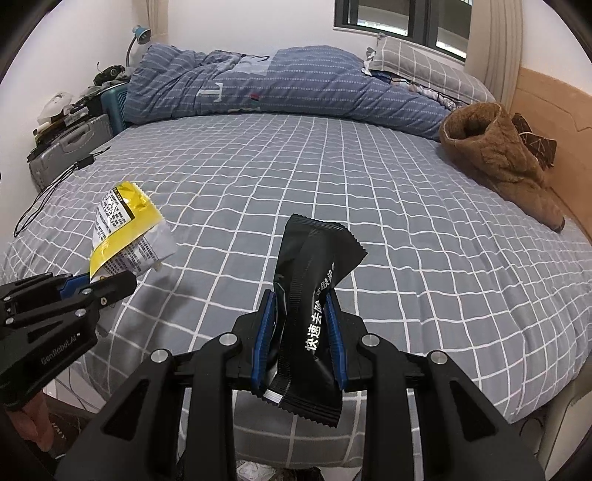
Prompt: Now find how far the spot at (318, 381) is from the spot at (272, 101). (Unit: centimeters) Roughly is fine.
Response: 90 centimeters

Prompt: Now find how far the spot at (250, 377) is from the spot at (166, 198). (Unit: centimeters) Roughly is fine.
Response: 37 centimeters

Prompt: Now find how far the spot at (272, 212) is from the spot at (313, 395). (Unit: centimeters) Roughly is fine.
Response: 26 centimeters

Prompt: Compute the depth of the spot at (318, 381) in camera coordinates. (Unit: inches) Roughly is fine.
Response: 3 inches

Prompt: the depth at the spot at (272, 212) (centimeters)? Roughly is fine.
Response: 32 centimeters

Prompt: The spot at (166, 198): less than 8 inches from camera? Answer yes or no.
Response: no

